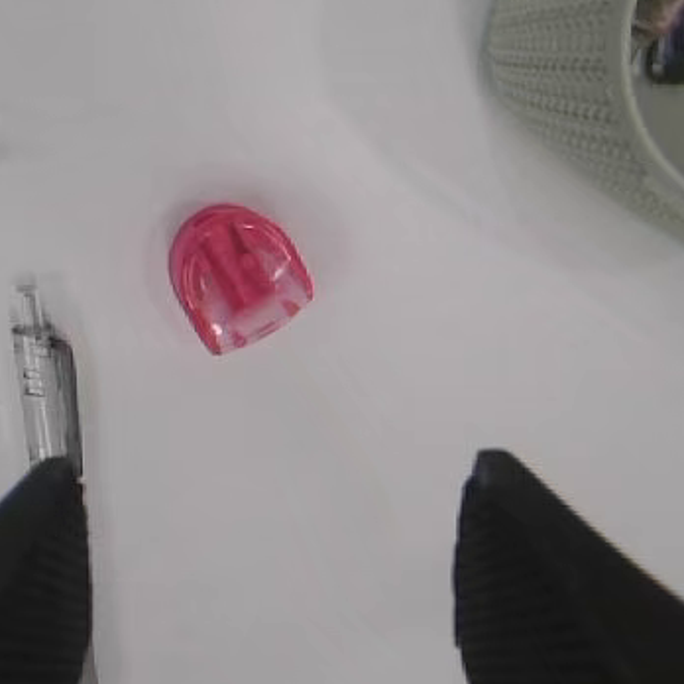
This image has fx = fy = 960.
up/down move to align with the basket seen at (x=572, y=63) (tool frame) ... Up: 2.5 cm
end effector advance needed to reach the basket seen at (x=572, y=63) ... 12.8 cm
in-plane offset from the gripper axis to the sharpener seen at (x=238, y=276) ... Left: 0.6 cm / down: 4.0 cm
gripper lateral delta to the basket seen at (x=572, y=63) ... Right: 7.4 cm
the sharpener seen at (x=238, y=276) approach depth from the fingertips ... 15.3 cm
